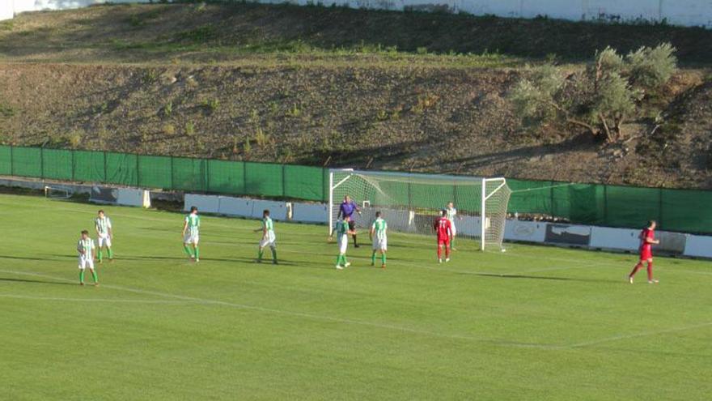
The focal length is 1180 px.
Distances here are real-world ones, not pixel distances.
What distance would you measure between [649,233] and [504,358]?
472 inches

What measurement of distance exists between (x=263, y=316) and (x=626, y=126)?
119 feet

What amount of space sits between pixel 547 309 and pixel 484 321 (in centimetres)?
255

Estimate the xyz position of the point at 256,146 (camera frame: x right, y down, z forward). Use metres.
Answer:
(-5.93, -3.24, 70.88)

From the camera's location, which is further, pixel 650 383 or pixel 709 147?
pixel 709 147

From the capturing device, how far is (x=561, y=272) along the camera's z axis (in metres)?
39.0

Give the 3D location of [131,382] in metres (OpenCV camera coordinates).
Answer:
(-4.38, 3.55, 23.09)

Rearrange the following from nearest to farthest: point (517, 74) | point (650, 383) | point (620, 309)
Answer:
point (650, 383) < point (620, 309) < point (517, 74)

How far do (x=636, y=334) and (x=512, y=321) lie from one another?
321 cm

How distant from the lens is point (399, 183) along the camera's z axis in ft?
173

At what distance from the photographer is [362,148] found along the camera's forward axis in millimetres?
67062

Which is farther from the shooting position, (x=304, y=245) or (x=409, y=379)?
(x=304, y=245)

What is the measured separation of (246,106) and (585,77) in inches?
901

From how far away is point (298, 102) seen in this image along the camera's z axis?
74.9 meters

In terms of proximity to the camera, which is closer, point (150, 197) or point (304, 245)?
point (304, 245)

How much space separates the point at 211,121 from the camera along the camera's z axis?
75688 mm

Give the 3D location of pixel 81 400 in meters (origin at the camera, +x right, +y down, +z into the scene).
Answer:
(-5.02, 3.65, 21.64)

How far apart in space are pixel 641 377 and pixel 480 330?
5637 mm

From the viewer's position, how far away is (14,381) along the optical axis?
23203 mm

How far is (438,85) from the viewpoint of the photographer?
71.4 m

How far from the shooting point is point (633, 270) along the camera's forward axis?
37719 millimetres

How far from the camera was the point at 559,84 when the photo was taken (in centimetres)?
6216

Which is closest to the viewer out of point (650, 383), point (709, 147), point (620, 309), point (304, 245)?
point (650, 383)
